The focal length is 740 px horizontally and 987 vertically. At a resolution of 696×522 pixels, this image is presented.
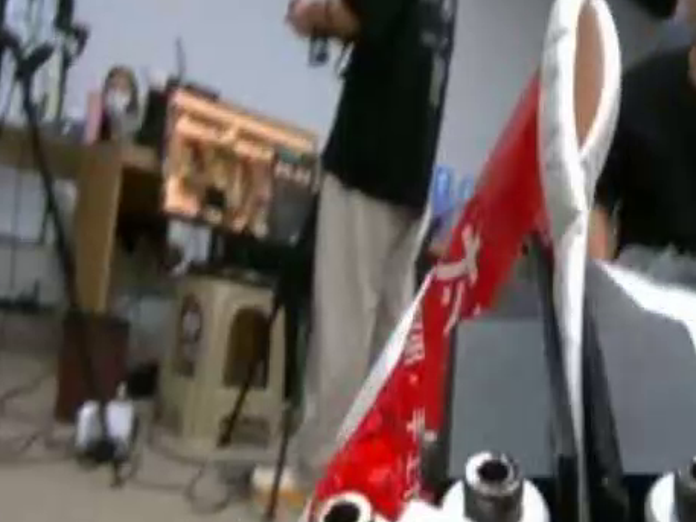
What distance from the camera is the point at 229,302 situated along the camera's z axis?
218.7 centimetres

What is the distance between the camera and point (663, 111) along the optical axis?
54.37 inches

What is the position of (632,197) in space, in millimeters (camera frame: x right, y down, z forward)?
(567, -98, 1399)

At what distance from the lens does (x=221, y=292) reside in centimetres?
217.0

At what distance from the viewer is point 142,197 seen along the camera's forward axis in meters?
2.439

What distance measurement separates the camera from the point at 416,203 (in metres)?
1.916

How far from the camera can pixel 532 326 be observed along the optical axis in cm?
11.1

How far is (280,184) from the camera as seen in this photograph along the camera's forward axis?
2.363 meters

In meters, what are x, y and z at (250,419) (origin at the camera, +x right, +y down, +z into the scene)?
(-0.279, 0.360, 2.300)

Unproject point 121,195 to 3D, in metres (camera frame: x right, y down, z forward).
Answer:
(-0.675, -0.146, 2.459)

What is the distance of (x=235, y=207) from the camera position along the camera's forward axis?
90.51 inches

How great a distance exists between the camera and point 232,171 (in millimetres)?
2302
